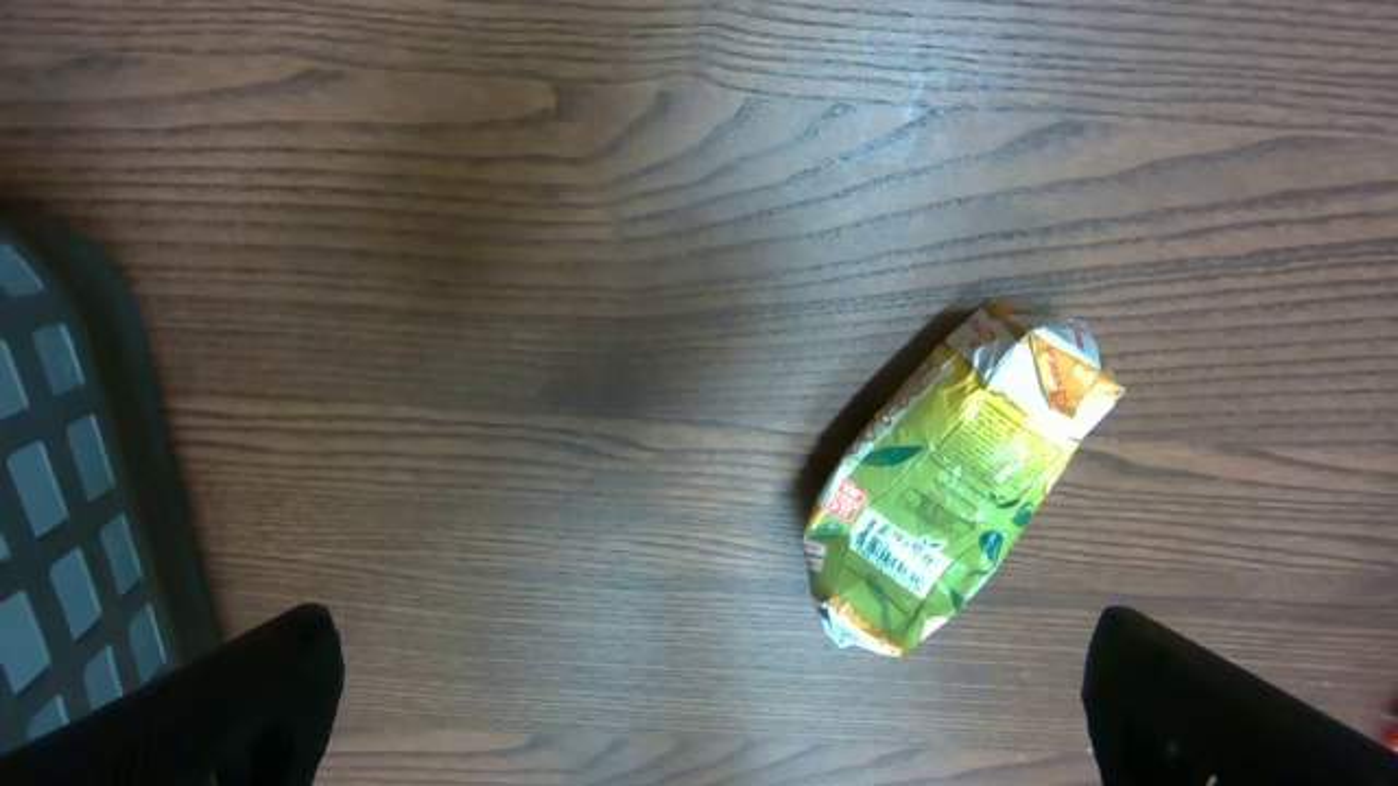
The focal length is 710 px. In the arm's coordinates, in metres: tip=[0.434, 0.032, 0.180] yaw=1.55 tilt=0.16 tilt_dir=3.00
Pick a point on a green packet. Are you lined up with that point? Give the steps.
Green packet: at (949, 470)
Spot straight below the gripper: (692, 338)
Offset right in the image ≈ 0.089 m
Offset up in the image ≈ -0.035 m
Image right, in the arm's axes = (cos(yaw), sin(yaw)) = (cos(1.55), sin(1.55)) = (0.021, 1.000)
Image up, in the arm's axes = (-sin(yaw), cos(yaw)) = (-1.000, 0.021)
Move = offset right × image right + offset up × image up = 0.089 × (0.021, 1.000) + (-0.035) × (-1.000, 0.021) = (0.037, 0.088) m
New position = tip + move = (0.434, 0.032) + (0.037, 0.088) = (0.471, 0.120) m
Length of the move = √(0.037² + 0.088²) = 0.095 m
Lined up (within 0.02 m)? 0.095 ≥ 0.02, so no
